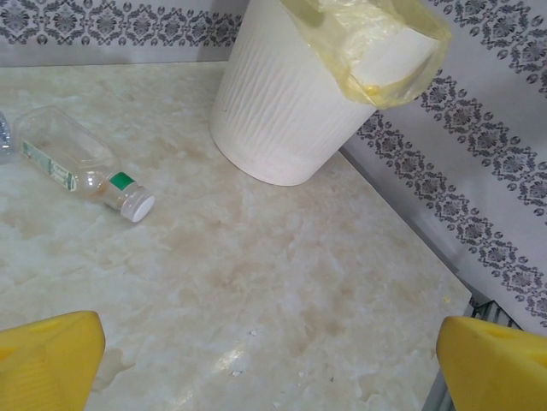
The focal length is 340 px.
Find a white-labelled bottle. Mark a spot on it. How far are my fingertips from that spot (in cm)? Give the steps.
Where the fingertips would meet: pixel (270, 331), depth ≈ 9.4 cm
White-labelled bottle: pixel (49, 139), depth ≈ 40.1 cm
Forward = object depth − fingertip depth = 40.1 − 9.4 = 30.7 cm
Right of the fingertips ≈ -26.3 cm
Down from the fingertips ≈ -11.7 cm
Total distance = √(forward² + right² + down²) = √(30.7² + (-26.3)² + (-11.7)²) = 42.1 cm
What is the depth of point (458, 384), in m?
0.086
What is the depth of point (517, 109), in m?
0.549
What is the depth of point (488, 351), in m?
0.075
